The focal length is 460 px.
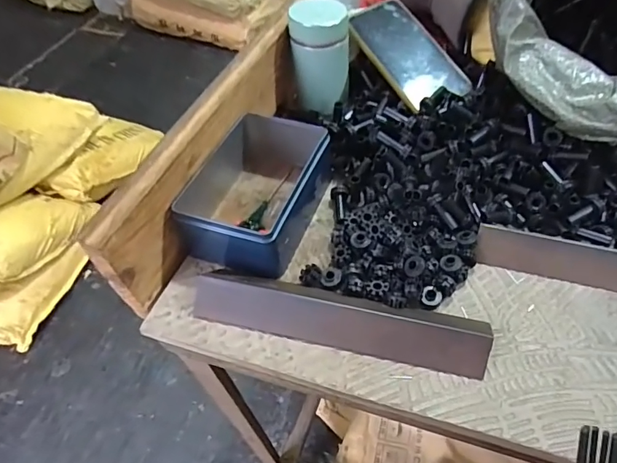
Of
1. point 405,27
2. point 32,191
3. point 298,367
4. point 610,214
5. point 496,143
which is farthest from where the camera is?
point 32,191

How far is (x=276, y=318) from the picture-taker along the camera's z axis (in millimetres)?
386

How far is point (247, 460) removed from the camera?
3.512 feet

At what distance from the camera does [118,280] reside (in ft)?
1.22

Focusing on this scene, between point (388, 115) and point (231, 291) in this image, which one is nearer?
point (231, 291)

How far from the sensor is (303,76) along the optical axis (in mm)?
537

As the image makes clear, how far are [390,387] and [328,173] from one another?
23.8 cm

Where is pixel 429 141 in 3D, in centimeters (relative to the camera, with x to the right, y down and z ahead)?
(12.4, -9.1, 45.6)

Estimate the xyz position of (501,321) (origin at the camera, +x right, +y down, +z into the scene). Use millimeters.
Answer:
(163, 76, 370)

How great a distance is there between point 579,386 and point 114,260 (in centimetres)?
36.3

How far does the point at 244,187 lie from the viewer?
19.44 inches

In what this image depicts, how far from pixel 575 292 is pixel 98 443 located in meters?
1.18

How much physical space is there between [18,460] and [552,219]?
4.397 ft

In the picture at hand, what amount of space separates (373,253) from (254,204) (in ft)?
0.46

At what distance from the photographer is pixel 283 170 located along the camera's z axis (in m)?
0.49

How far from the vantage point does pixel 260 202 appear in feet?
1.55

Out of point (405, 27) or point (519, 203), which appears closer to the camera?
point (519, 203)

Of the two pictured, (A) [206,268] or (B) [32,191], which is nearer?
(A) [206,268]

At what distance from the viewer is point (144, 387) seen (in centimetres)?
126.2

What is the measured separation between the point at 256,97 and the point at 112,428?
40.47 inches

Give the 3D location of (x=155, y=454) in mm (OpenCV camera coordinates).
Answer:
(-361, 534, 1143)

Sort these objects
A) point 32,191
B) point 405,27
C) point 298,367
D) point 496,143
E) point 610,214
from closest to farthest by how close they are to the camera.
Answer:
point 298,367 < point 610,214 < point 496,143 < point 405,27 < point 32,191

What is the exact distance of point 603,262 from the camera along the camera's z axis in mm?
392
